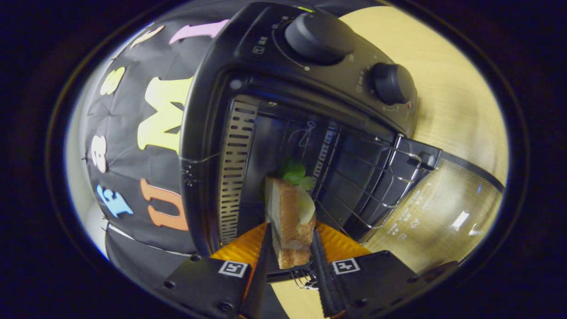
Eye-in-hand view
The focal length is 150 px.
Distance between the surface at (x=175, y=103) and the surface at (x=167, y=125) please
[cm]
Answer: 10.1
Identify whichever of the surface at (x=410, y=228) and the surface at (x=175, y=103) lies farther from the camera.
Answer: surface at (x=175, y=103)
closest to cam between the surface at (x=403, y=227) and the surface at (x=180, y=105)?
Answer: surface at (x=403, y=227)
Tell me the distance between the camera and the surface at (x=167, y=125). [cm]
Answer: 44.5
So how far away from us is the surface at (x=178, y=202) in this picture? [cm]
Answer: 51.7
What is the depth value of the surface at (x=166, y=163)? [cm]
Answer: 47.6
